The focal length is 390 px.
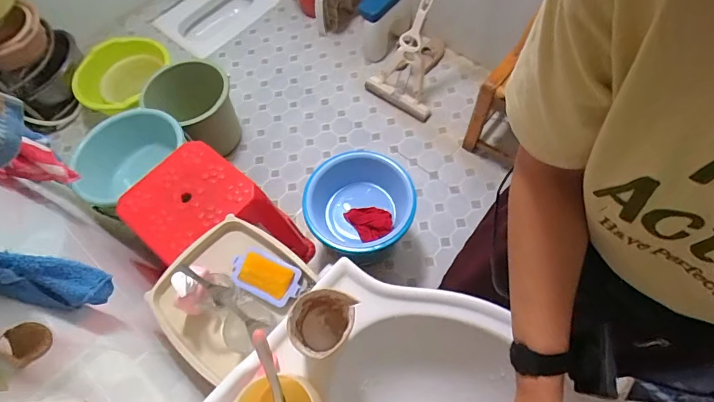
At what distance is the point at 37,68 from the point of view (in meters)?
1.497

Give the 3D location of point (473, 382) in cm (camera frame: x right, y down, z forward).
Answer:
(16.2, 25.1, 54.0)

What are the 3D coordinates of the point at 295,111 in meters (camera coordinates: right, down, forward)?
(-0.257, -0.377, 1.641)

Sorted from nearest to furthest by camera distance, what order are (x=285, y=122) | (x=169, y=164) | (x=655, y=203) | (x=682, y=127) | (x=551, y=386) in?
(x=682, y=127), (x=655, y=203), (x=551, y=386), (x=169, y=164), (x=285, y=122)

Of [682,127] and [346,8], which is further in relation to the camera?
[346,8]

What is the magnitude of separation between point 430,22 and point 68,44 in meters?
1.377

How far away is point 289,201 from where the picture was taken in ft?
4.840

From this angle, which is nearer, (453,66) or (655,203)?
(655,203)

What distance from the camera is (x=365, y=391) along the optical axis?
21.38 inches

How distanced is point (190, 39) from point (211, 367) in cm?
171.8

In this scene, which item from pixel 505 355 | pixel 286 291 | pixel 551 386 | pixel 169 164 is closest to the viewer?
pixel 551 386

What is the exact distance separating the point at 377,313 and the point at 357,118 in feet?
3.993

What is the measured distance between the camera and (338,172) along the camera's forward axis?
3.957ft

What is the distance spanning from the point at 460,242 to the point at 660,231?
1094 millimetres

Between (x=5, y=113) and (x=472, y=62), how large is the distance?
1.635 meters

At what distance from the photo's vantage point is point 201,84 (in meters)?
1.391

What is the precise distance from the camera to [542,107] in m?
0.312

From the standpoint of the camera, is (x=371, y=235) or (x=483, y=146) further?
(x=483, y=146)

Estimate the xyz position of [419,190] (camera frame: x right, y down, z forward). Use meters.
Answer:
(0.237, -0.038, 1.469)

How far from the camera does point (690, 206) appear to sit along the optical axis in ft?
0.900

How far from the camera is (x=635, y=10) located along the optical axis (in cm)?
20.0

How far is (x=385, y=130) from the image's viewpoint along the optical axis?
161.6cm

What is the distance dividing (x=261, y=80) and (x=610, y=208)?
163.4 cm
